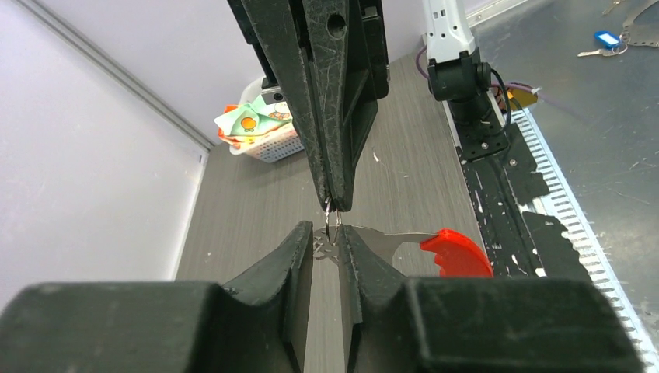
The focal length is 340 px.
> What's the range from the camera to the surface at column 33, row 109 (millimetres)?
689 millimetres
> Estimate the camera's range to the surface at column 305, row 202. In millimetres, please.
723 millimetres
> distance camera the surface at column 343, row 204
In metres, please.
0.15 metres
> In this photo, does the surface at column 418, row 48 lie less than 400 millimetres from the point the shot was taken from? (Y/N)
N
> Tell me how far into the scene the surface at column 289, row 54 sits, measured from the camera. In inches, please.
6 inches
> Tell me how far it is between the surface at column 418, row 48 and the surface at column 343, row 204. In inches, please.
31 inches
